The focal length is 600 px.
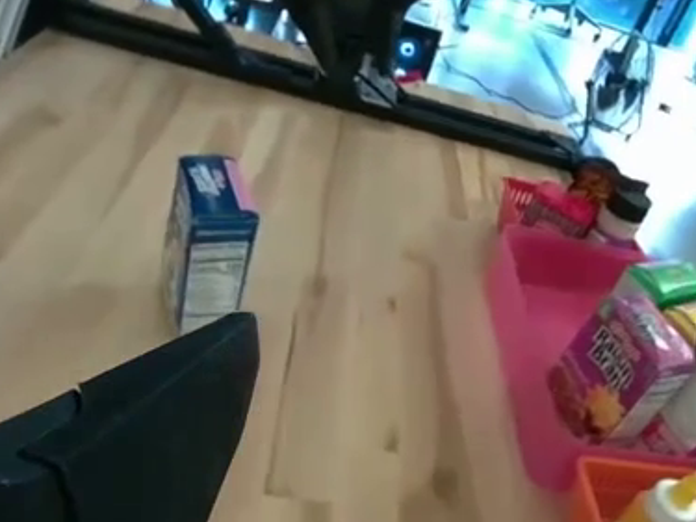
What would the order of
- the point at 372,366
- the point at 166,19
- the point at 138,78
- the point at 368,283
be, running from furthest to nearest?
the point at 166,19 → the point at 138,78 → the point at 368,283 → the point at 372,366

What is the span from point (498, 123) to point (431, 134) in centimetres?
12.5

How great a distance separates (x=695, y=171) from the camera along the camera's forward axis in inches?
126.97

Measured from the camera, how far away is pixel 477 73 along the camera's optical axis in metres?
3.253

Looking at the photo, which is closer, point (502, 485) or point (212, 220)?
point (212, 220)

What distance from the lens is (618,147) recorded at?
3200mm

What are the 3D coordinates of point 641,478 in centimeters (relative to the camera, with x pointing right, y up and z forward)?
(20.6, -15.3, 40.3)

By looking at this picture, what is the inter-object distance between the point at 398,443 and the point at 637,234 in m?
0.365

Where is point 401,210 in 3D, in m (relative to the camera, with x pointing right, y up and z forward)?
(0.063, 0.057, 0.679)

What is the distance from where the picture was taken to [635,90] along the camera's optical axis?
10.573ft

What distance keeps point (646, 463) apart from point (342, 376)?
231mm

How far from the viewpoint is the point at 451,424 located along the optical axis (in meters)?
0.465

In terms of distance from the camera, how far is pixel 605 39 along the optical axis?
14.180ft

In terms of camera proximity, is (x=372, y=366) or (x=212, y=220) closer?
(x=212, y=220)

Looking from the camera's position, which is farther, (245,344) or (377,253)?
(377,253)

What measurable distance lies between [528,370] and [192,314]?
0.257 metres

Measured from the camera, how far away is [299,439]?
1.404 feet

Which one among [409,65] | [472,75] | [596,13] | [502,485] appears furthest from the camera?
[596,13]

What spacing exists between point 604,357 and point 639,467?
0.259 ft

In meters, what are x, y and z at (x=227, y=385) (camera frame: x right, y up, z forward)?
(-0.018, -0.019, 0.097)

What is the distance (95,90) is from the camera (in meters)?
0.712

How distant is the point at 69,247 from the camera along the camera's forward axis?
51.7 cm

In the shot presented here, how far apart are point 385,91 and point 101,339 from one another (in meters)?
0.526
